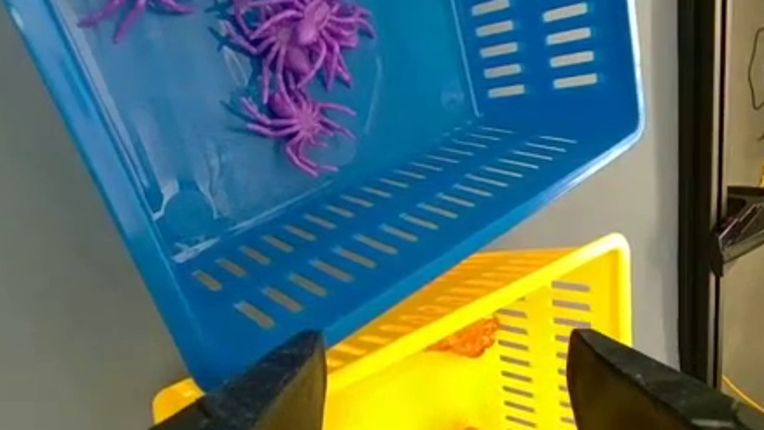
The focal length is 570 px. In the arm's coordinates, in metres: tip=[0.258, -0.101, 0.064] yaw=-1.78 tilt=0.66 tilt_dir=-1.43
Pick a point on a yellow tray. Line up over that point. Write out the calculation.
Yellow tray: at (450, 427)
Where the gripper would land: (388, 340)
Gap right in the image: about 0.070 m
Gap up in the image: about -0.059 m
Image right, in the arm's axes = (cos(yaw), sin(yaw)) = (cos(-1.78), sin(-1.78)) = (-0.208, -0.978)
Image up, in the arm's axes = (-sin(yaw), cos(yaw)) = (0.978, -0.208)
Move = gap right * image right + gap up * image up = 0.070 * (-0.208, -0.978) + (-0.059) * (0.978, -0.208) = (-0.072, -0.056) m
Target = tip + move = (0.258, -0.101) + (-0.072, -0.056) = (0.186, -0.157) m
Length of the move = sqrt((-0.072)^2 + (-0.056)^2) = 0.091 m
Lined up to begin with (within 0.02 m)? 0.091 >= 0.02, so no
